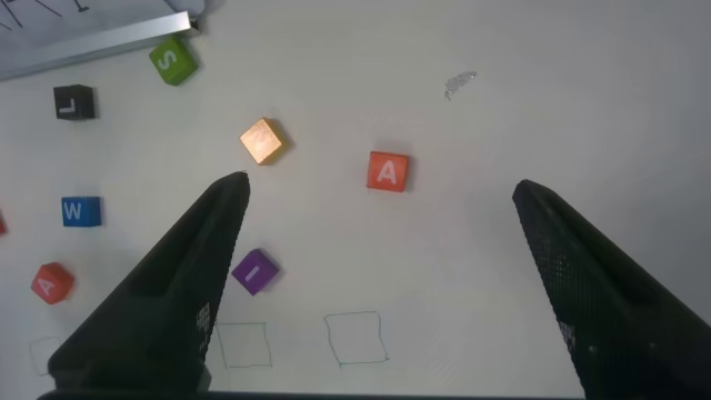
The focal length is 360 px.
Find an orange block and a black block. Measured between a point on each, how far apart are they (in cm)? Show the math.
Orange block: at (389, 165), depth ≈ 28.8 cm
Black block: at (72, 96), depth ≈ 33.6 cm
Gap across the image ≈ 30.2 cm
Depth gap = 33.6 - 28.8 = 4.8 cm
Distance = sqrt(gap across the image^2 + depth gap^2) = sqrt(30.2^2 + 4.8^2) = 30.6 cm
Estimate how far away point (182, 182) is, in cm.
34.1
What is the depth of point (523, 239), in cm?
28.9
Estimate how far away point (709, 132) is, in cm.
26.0
